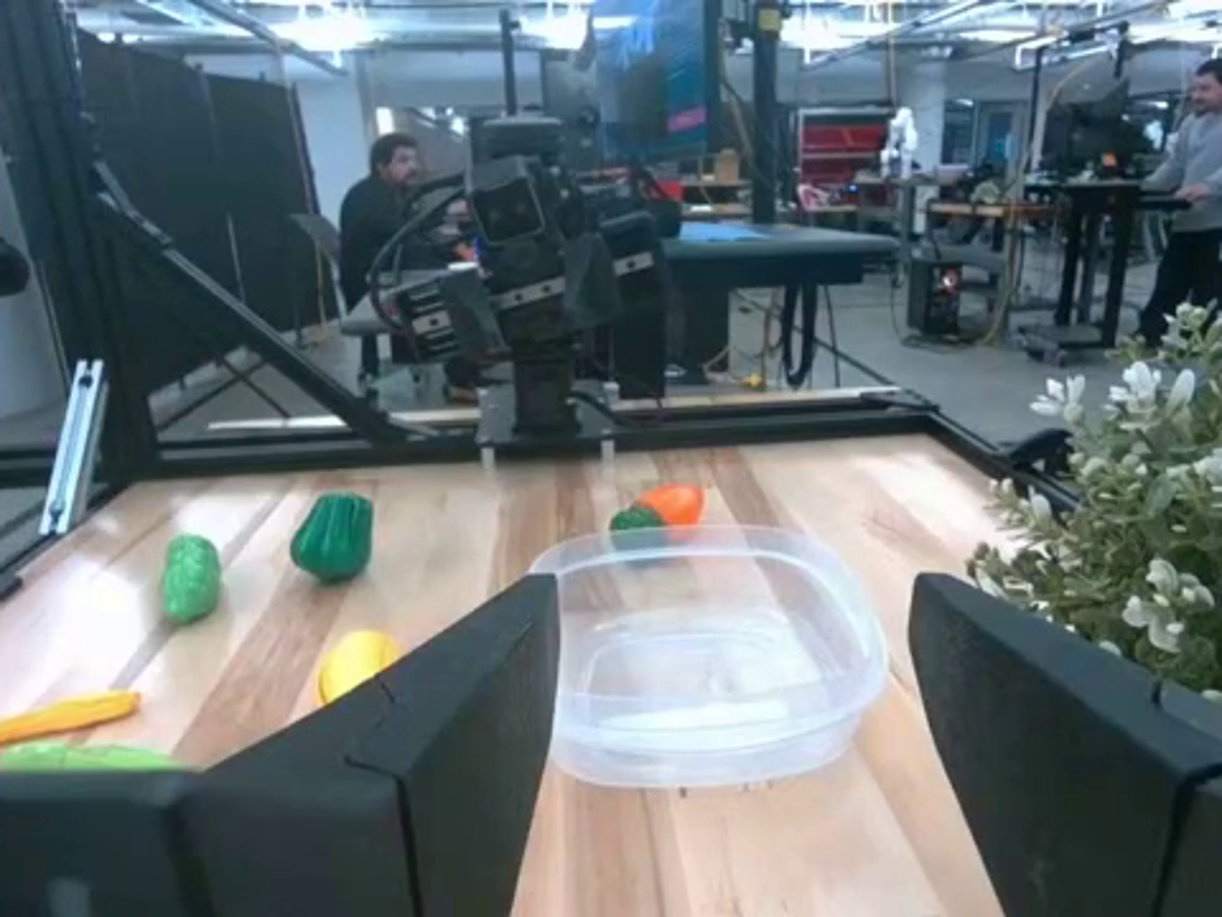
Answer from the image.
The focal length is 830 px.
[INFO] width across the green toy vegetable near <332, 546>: 0.046 metres
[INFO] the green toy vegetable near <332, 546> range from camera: 0.517 metres
